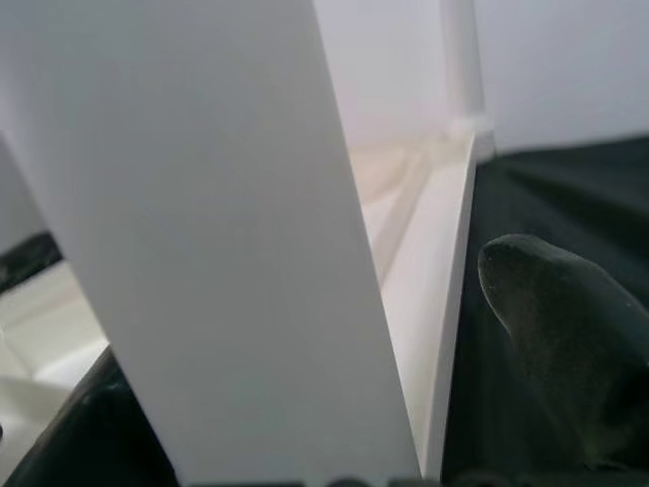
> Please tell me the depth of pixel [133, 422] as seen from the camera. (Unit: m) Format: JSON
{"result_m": 0.062}
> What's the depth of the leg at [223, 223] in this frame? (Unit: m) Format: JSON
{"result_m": 0.059}
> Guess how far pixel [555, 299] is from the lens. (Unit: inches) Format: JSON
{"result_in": 2.8}
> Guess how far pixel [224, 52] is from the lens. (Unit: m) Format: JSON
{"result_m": 0.055}
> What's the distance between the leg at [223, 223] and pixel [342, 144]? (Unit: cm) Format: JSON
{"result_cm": 2.4}
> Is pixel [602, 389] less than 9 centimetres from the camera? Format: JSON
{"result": true}
